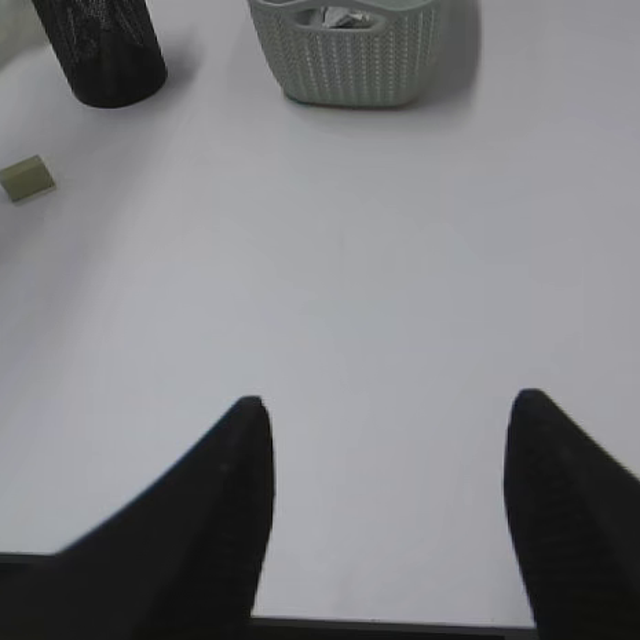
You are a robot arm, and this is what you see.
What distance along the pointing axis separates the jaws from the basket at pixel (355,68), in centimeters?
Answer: Approx. 42.3 centimeters.
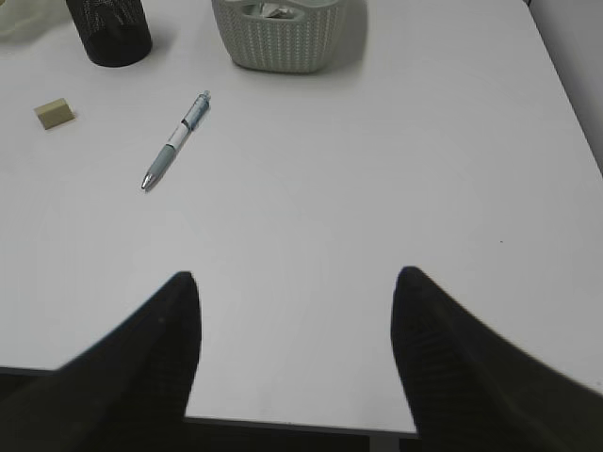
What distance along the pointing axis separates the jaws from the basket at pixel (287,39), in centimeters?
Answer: Approx. 42.4 centimeters.
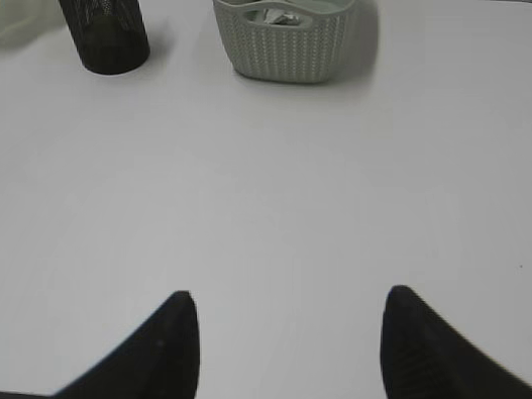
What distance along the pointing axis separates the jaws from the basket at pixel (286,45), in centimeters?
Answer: Approx. 42.0 centimeters.
